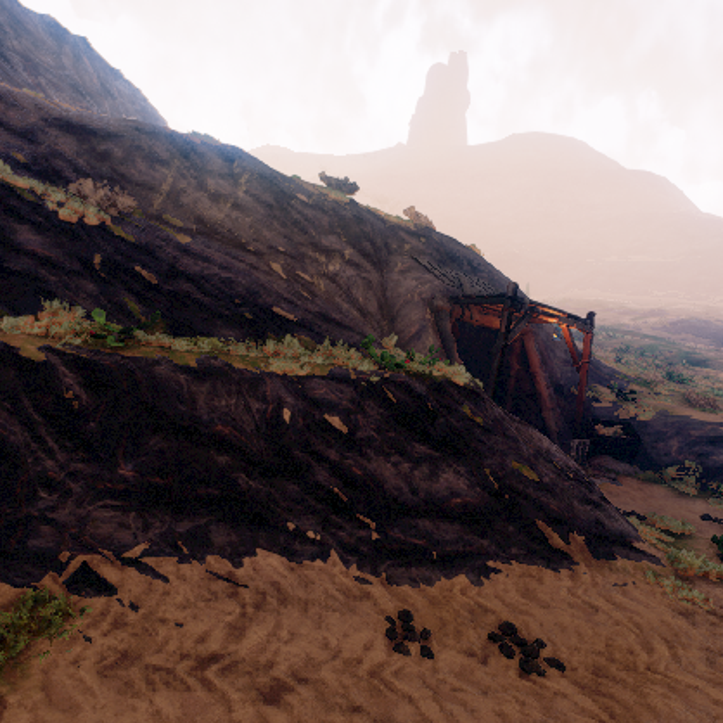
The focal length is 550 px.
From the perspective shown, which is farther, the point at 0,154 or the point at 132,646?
the point at 0,154

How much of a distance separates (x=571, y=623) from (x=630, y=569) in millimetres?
2047

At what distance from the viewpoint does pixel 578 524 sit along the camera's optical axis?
7664 mm

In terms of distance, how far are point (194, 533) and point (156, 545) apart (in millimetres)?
400

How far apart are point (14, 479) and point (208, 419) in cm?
201

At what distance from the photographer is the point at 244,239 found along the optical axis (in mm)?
13815

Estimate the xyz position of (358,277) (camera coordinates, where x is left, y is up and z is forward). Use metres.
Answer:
(0.03, 2.17, 15.24)

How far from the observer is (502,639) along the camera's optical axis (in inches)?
202

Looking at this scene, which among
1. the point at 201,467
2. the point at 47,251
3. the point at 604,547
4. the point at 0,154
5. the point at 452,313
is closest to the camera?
the point at 201,467

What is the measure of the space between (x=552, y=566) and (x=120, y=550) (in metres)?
5.13

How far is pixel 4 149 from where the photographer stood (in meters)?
12.3

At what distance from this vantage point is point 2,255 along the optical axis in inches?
334

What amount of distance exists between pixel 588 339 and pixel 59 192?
1488 cm

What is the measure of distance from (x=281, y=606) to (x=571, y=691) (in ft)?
8.77

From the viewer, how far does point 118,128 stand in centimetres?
1437

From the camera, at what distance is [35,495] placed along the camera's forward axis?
5235 millimetres

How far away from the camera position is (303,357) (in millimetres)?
8643

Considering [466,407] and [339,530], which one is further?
[466,407]

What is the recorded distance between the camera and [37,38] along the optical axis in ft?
118

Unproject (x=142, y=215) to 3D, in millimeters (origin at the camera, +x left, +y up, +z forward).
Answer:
(4648, 3044, 12567)

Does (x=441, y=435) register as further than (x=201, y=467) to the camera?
Yes

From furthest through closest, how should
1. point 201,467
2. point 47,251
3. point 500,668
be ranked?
point 47,251 > point 201,467 > point 500,668

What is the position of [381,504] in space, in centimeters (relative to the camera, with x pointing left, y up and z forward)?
(-26, -182, 683)
